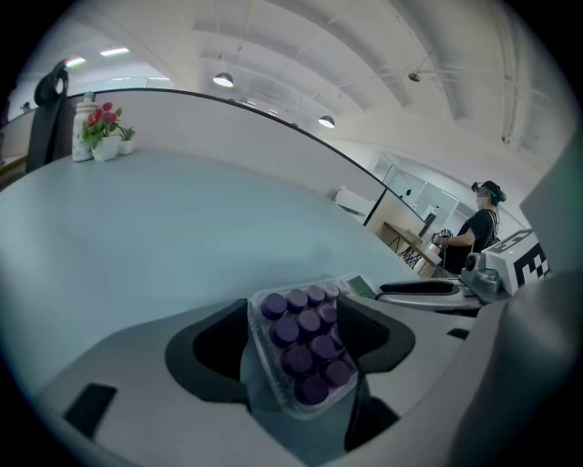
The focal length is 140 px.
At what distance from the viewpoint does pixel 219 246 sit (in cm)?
17.0

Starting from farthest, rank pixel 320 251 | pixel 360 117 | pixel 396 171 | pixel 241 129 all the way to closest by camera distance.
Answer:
pixel 396 171 → pixel 360 117 → pixel 241 129 → pixel 320 251

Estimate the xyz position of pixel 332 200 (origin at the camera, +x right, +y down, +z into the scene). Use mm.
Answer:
(240, -185, 787)

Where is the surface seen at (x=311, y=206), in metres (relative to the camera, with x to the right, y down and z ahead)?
(0.063, -0.084, 0.461)

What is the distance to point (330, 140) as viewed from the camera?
4.893m

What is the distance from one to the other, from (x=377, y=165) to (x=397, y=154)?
1410 millimetres

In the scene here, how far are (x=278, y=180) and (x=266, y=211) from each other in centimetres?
33.4

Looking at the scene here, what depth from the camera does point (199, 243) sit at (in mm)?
158

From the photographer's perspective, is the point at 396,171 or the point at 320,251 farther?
the point at 396,171

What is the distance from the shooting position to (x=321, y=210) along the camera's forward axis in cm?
47.4

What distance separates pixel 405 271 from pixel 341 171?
0.593 metres

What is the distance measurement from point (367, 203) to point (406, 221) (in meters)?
0.997

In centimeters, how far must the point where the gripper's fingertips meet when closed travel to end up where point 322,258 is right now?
14.3

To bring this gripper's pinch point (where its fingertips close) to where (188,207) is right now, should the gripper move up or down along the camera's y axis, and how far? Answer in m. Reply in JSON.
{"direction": "up", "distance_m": 0.094}

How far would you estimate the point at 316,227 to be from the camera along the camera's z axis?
1.124ft

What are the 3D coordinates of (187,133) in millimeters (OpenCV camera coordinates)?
(-400, -372, 380)

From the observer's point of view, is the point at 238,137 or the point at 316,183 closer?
the point at 238,137

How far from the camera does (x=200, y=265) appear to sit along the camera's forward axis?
5.32 inches

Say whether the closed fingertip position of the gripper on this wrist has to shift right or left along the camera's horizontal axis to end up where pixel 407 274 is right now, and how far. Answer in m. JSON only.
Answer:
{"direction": "right", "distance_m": 0.342}

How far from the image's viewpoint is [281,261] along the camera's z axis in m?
0.198

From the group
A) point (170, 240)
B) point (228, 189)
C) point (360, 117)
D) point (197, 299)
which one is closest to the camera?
point (197, 299)

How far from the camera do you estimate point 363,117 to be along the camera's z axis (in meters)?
3.507

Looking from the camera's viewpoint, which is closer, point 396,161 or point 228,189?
point 228,189

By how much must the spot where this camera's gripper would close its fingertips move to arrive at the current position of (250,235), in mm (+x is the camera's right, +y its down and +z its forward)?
(-75, -46, 107)

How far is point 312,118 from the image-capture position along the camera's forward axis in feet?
16.436

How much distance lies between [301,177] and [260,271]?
59.2 centimetres

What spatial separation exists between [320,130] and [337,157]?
6.480 meters
